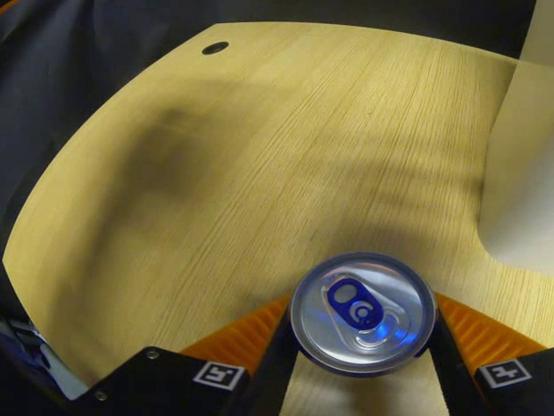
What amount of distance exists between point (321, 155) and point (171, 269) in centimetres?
18.6

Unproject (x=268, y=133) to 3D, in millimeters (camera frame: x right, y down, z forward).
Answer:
(-12, -90, 301)

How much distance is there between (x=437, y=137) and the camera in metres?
0.243

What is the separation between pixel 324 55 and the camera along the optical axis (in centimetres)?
35.0

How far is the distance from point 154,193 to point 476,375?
0.309 metres

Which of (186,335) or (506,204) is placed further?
(186,335)

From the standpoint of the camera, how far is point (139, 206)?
0.286m

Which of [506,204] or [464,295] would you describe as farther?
[464,295]

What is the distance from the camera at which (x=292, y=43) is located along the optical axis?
1.270 feet

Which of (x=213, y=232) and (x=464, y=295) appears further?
(x=213, y=232)

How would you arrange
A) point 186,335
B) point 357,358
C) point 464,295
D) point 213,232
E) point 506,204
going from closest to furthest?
point 357,358 < point 506,204 < point 464,295 < point 186,335 < point 213,232

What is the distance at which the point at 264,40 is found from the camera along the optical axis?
1.351ft

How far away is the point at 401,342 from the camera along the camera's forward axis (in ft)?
0.306

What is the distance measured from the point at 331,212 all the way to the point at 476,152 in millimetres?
159

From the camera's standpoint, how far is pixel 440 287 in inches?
7.12

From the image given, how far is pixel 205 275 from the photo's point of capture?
0.231 meters

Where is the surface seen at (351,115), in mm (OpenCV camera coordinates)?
(76, -112, 284)

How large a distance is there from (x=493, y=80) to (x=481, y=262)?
275 mm

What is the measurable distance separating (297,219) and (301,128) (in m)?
0.119

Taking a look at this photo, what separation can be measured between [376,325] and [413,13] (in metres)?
0.459

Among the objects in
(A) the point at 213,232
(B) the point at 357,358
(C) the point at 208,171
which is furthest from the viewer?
(C) the point at 208,171

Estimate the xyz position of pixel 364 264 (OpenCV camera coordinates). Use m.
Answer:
(0.034, 0.026, 0.109)

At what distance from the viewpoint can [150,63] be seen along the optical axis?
53.7cm
